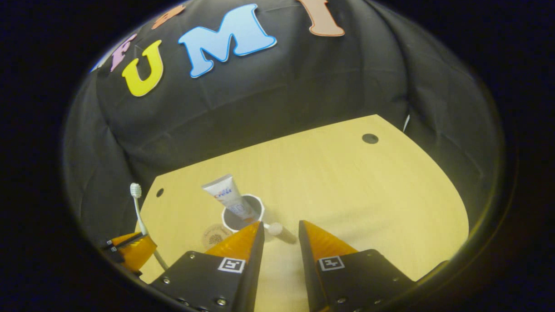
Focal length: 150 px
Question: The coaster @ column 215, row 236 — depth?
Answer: 28 centimeters

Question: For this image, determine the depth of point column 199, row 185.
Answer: 45 centimeters

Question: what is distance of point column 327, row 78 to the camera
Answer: 45 centimeters

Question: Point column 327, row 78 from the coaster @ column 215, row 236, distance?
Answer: 66 centimeters

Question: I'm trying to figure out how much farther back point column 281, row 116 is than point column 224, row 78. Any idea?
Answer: 11 centimeters

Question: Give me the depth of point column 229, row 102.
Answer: 49 centimeters

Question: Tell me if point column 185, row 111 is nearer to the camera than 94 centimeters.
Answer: yes

